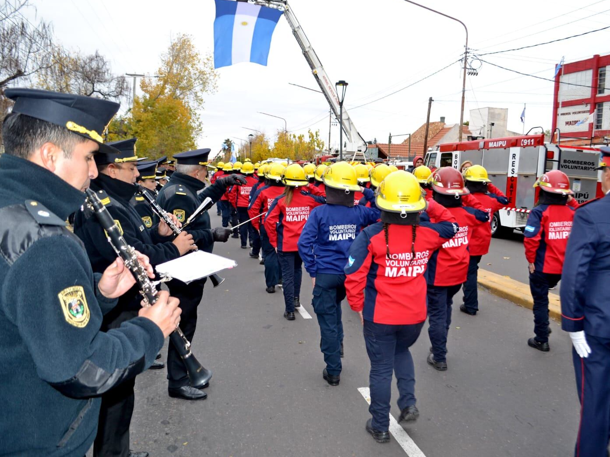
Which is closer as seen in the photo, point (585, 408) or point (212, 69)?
point (585, 408)

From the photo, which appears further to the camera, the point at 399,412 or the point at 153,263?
the point at 399,412

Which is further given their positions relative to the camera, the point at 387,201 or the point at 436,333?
the point at 436,333

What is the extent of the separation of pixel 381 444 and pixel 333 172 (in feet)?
8.13

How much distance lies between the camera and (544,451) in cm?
321

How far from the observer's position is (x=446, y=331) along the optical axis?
15.3ft

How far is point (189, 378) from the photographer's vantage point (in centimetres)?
232

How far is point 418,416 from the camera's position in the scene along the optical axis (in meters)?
3.63

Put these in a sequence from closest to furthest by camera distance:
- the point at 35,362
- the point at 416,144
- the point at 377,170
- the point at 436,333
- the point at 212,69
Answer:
the point at 35,362, the point at 436,333, the point at 377,170, the point at 212,69, the point at 416,144

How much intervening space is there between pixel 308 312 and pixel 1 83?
8754mm

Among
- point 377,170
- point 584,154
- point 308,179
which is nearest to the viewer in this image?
point 377,170

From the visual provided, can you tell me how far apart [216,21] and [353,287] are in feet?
44.0

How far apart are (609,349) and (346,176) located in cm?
257

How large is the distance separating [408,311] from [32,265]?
2.63 metres

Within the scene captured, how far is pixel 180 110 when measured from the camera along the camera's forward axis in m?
31.1

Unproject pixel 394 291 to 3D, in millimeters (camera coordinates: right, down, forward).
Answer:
(695, 488, 3314)

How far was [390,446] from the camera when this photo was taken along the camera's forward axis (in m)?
3.31

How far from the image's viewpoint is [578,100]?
36.8 m

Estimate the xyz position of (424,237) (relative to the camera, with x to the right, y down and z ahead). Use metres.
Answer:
(0.96, 0.07, 3.42)

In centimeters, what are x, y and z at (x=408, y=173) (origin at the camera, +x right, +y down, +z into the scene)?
(84, -44, 346)

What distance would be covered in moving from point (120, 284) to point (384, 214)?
199cm

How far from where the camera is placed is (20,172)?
4.72 ft

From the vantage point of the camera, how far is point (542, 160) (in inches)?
474
